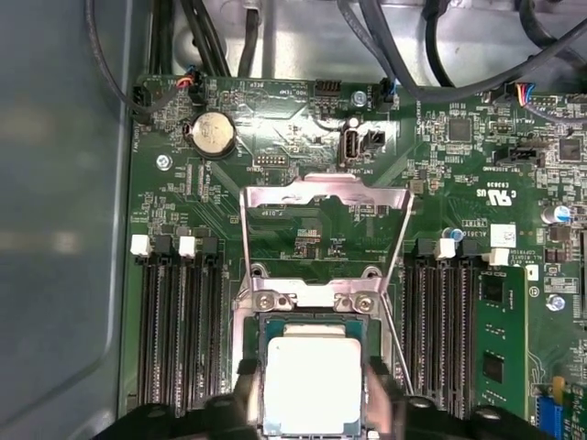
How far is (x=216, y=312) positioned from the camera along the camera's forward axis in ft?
0.561

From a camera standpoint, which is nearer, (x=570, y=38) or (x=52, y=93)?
(x=52, y=93)

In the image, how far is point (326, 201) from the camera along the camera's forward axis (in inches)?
6.96

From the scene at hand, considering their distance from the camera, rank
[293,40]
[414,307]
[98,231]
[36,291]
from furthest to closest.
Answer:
[293,40] → [414,307] → [98,231] → [36,291]

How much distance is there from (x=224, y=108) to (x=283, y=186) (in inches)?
2.07

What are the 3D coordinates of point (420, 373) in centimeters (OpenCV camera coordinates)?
(6.1, 7.1, 17.2)

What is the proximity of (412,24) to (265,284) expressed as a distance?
162 millimetres

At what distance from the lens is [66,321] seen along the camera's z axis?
13.0cm

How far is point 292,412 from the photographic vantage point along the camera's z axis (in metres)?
0.164

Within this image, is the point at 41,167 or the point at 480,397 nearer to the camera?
the point at 41,167

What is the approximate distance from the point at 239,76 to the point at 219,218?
0.079 meters

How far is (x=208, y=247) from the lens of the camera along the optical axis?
0.520ft

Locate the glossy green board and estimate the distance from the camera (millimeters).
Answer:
(275, 137), 179 millimeters

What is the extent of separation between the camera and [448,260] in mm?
170

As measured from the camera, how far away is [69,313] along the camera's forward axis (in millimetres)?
132

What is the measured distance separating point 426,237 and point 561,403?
0.097 metres

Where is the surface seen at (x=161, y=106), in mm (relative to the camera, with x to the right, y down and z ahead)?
(-58, -52, 162)

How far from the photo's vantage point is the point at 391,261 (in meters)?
0.174

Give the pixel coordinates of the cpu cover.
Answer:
[320, 195]
